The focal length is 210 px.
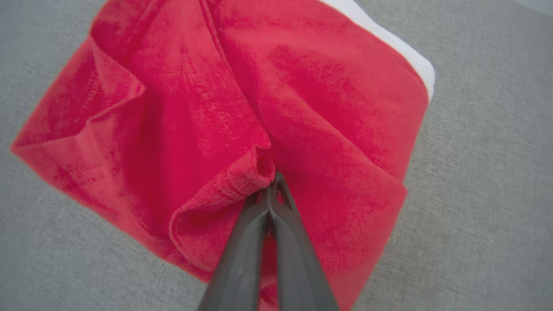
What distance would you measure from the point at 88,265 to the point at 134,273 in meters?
0.03

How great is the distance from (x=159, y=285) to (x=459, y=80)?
0.24m

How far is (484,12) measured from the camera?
178mm

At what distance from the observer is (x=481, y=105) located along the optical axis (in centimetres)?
14.1

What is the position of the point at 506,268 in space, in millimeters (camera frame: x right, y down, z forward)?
(131, 65, 112)

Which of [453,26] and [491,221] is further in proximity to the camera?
[453,26]

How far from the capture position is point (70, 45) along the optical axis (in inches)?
6.07

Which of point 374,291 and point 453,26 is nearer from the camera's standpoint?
point 374,291

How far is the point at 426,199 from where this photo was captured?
0.12 meters

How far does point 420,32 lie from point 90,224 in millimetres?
267

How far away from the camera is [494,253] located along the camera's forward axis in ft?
0.38

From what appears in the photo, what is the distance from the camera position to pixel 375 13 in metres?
0.17

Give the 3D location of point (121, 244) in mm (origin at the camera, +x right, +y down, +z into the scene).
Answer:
(-91, 52, 120)

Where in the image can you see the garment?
(195, 107)

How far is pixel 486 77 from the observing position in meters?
0.15

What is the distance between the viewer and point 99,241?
121 mm

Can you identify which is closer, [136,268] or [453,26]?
[136,268]

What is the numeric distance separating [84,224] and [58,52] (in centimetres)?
13.5
